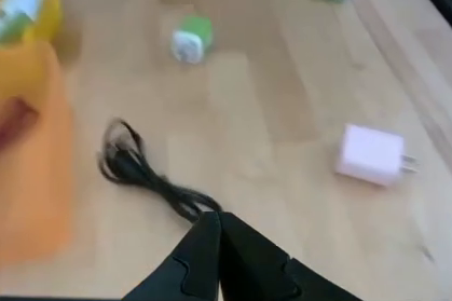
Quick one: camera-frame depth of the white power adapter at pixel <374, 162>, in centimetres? 26.9 cm.
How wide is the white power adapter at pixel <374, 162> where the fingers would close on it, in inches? 1.7 in.
